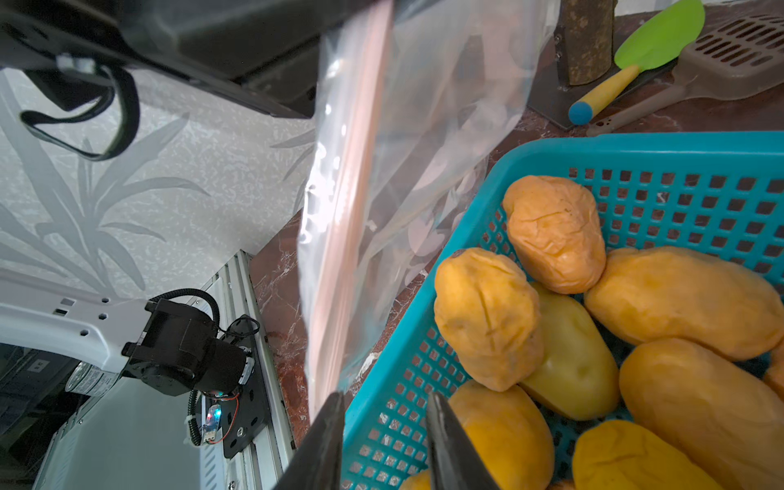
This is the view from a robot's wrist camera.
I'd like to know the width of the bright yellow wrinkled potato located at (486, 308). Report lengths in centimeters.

5.8 cm

